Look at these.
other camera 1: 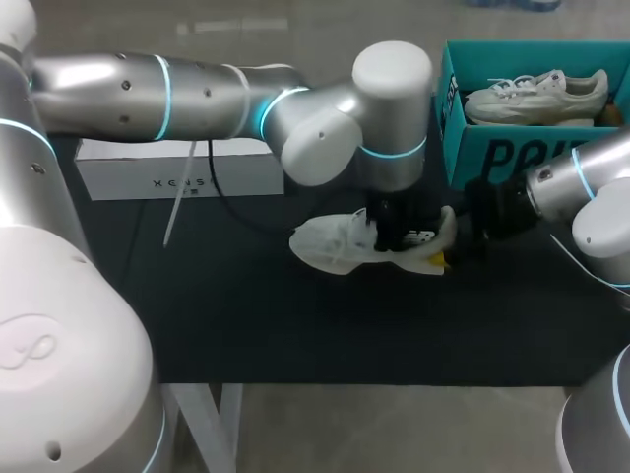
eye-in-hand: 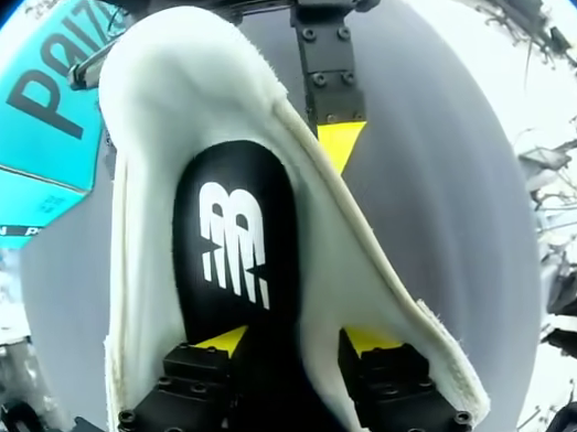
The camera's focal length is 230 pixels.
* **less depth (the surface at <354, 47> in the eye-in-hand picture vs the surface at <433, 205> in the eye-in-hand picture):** The surface at <433, 205> in the eye-in-hand picture
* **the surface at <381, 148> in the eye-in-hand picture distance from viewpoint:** 15 cm
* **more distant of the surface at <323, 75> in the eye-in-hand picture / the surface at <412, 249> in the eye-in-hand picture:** The surface at <412, 249> in the eye-in-hand picture
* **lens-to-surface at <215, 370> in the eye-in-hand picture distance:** 7 cm
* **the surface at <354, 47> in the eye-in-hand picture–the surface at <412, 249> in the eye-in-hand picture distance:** 18 cm
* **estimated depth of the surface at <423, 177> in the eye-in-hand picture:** 14 cm
